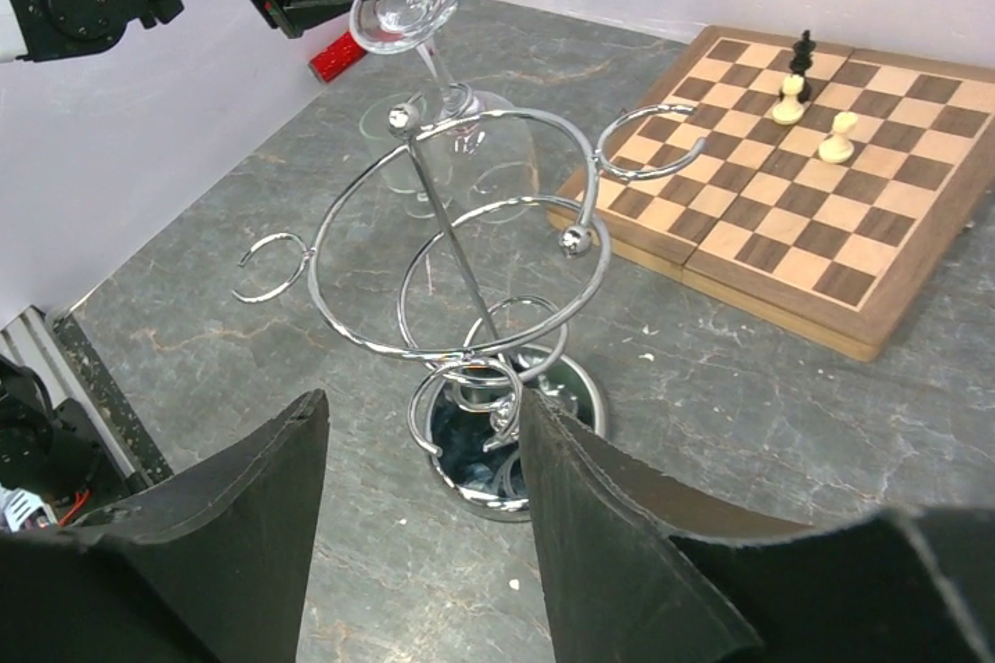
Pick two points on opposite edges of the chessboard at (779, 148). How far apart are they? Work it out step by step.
Physical size ≈ 28.8 cm
Edge pixels: (649, 91), (962, 228)
Size in pixels = √((962 - 649)² + (228 - 91)²) = 342 px
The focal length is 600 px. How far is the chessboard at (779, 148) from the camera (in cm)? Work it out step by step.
Distance from the camera = focal length × physical size / size in pixels = 600 × 28.8 / 342 = 50.5 cm
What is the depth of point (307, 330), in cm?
60.7
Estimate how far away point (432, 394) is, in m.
0.50
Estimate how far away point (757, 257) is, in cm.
46.5
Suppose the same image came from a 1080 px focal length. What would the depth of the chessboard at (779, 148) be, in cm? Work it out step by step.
Distance from the camera = focal length × physical size / size in pixels = 1080 × 28.8 / 342 = 90.9 cm
